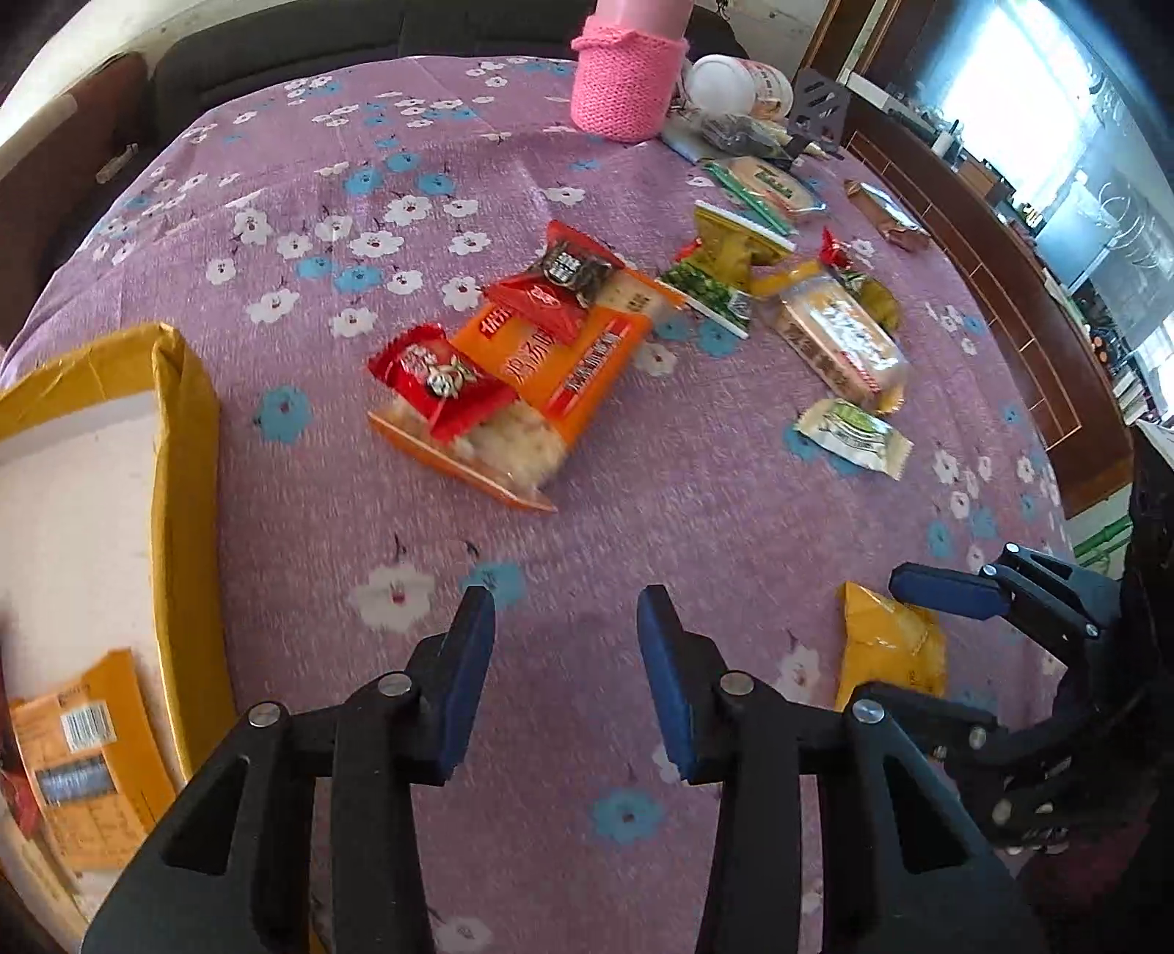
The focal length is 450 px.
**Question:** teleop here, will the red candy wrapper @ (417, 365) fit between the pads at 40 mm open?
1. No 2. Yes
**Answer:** 2

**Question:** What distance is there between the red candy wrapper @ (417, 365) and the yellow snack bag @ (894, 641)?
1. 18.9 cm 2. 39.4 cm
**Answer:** 1

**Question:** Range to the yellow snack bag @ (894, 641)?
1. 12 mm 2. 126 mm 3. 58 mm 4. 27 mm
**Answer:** 2

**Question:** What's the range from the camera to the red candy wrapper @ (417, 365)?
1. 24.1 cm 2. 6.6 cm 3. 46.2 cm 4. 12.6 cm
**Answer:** 4

